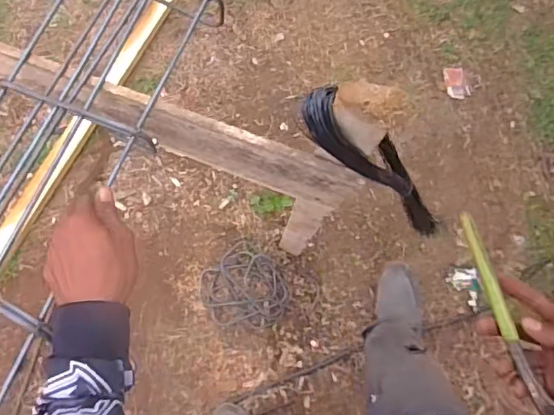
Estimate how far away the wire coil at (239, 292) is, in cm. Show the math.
Endpoints: (200, 288), (289, 288)
Physical size ≈ 22.6 cm
Size in pixels = 289 − 200 = 89 px
Focal length ≈ 520 px
Depth = focal length × physical size / size in pixels = 520 × 22.6 / 89 = 132.0 cm
